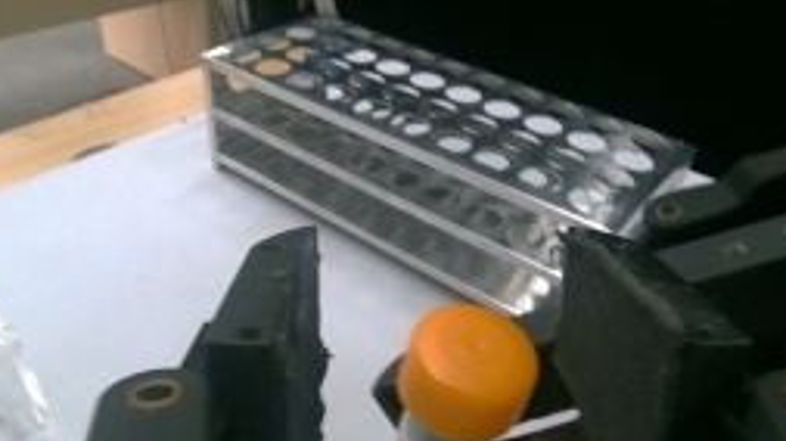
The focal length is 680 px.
(1) Would you mind estimating how wide the orange cap at <467, 371> is in mm? Return JSON.
Solution: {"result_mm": 23}
